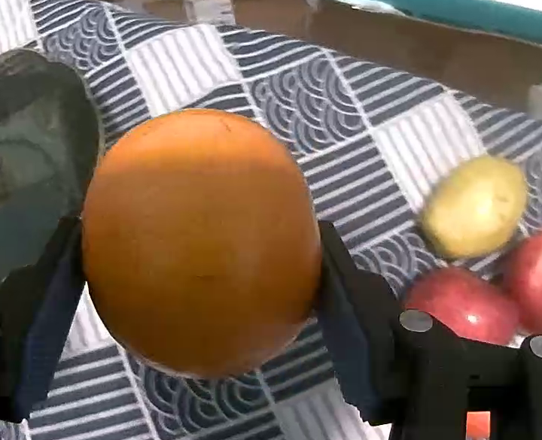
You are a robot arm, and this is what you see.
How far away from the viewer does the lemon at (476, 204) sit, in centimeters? Around 26.8 centimeters
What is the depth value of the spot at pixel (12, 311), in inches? Around 3.0 inches
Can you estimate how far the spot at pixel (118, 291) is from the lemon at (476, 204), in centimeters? Around 23.7 centimeters
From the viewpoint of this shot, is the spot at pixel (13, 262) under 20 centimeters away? No
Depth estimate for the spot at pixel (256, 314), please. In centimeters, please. Around 9.0 centimeters
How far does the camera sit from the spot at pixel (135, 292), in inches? Around 3.5 inches
